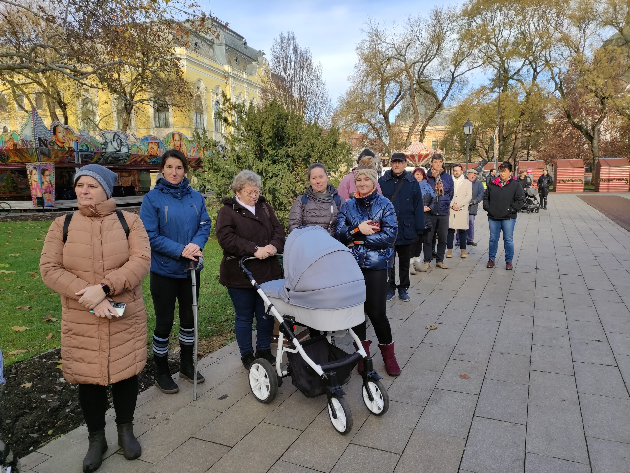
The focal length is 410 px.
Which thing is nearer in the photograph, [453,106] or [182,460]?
[182,460]

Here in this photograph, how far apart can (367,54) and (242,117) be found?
27.6m

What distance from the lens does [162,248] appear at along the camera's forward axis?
11.1 feet

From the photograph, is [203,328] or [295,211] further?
[203,328]

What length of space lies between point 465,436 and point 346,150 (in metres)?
8.05

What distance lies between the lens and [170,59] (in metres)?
13.2

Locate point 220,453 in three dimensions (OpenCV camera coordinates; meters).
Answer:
(-0.64, 1.46, 2.77)

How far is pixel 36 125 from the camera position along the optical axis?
19422 mm

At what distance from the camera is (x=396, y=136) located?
5075 cm

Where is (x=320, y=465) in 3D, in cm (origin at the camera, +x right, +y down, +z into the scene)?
(3, 145, 261)

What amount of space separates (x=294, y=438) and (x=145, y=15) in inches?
461

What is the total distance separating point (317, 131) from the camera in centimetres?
995

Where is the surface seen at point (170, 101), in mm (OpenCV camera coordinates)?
(-9079, -8493, 25828)

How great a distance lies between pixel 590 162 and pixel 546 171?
3377 cm

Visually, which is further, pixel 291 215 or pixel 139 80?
pixel 139 80

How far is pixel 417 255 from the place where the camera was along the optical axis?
25.4ft

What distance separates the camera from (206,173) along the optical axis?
33.1ft

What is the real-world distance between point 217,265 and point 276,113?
377cm

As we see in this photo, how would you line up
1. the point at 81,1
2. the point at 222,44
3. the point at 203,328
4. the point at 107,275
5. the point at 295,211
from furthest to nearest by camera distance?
1. the point at 222,44
2. the point at 81,1
3. the point at 203,328
4. the point at 295,211
5. the point at 107,275

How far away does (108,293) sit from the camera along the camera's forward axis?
8.38ft

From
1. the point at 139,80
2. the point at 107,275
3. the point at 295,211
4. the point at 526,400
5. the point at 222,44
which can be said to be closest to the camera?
the point at 107,275

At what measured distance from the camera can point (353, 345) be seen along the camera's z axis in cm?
371

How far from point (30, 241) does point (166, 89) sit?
26.5ft
